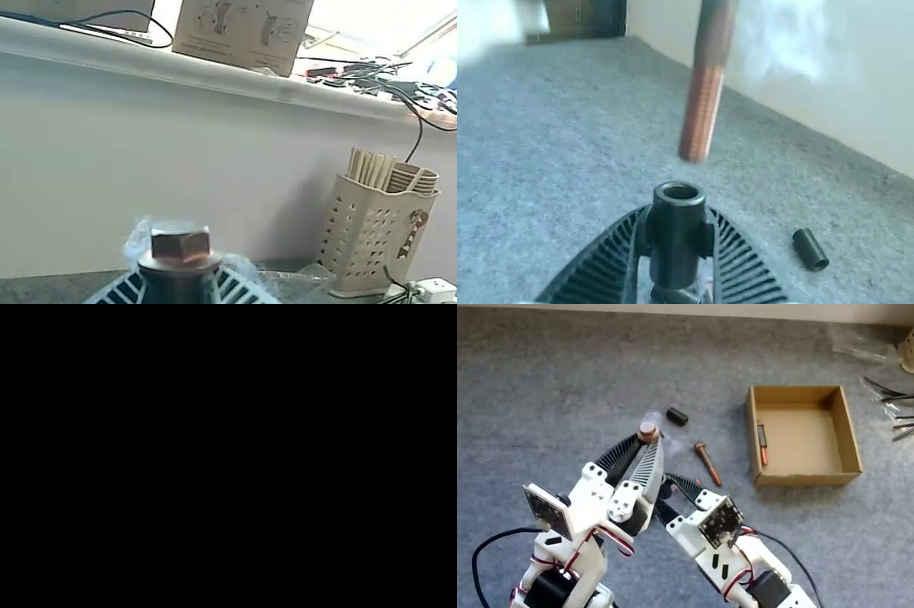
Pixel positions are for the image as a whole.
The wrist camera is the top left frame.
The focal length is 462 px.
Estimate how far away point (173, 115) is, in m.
0.545
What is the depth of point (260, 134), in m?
0.617
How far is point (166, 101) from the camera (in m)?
0.534
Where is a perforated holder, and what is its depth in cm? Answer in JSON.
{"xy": [376, 223], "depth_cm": 62.8}
